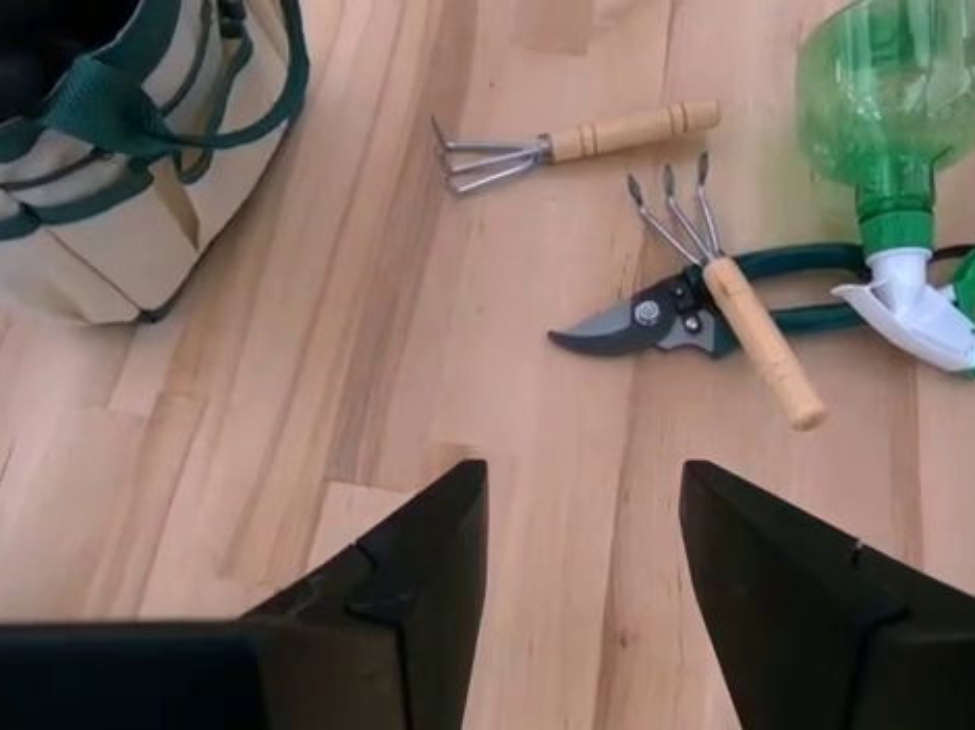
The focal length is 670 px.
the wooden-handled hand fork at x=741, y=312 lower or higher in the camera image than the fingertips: higher
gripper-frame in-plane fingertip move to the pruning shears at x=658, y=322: right 5.3 centimeters, then down 3.1 centimeters
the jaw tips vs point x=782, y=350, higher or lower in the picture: lower
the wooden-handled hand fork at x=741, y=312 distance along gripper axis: 19.5 centimeters
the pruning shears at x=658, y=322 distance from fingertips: 23.1 centimeters
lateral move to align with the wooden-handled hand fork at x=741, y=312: right 8.4 centimeters
